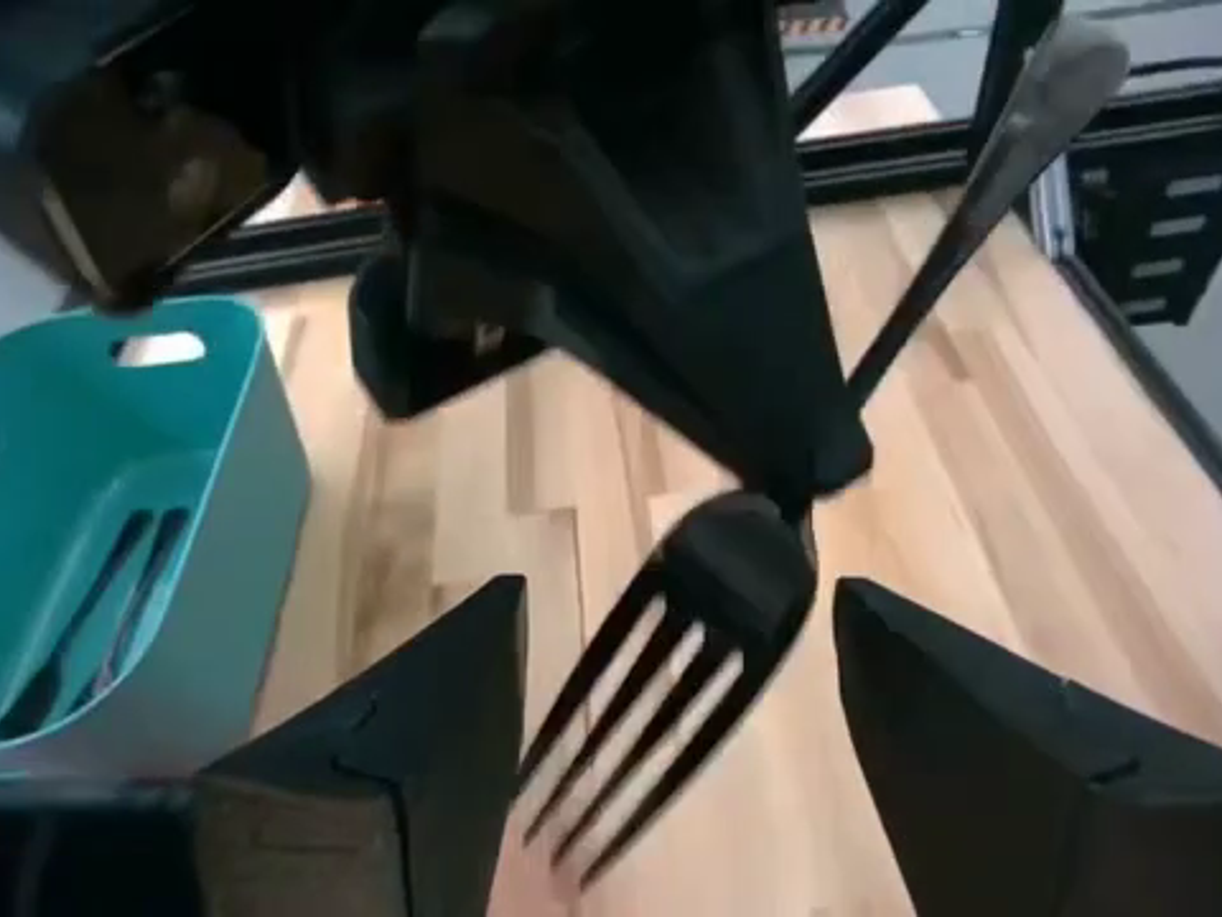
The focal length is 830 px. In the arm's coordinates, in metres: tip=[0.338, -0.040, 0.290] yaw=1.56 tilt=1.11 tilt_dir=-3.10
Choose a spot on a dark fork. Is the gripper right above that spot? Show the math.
Dark fork: at (729, 571)
Going straight down, the gripper lands at: (684, 614)
Gap right in the image ~ 0.006 m
Gap up in the image ~ 0.004 m
Image right, in the arm's axes = (cos(yaw), sin(yaw)) = (cos(1.56), sin(1.56)) = (0.011, 1.000)
Image up, in the arm's axes = (-sin(yaw), cos(yaw)) = (-1.000, 0.011)
Move = gap right * image right + gap up * image up = 0.006 * (0.011, 1.000) + 0.004 * (-1.000, 0.011) = (-0.004, 0.006) m
New position = tip + move = (0.338, -0.040) + (-0.004, 0.006) = (0.334, -0.034) m
Length of the move = sqrt((-0.004)**2 + 0.006**2) = 0.007 m
Lined up (within 0.02 m)? 0.007 < 0.02, so yes
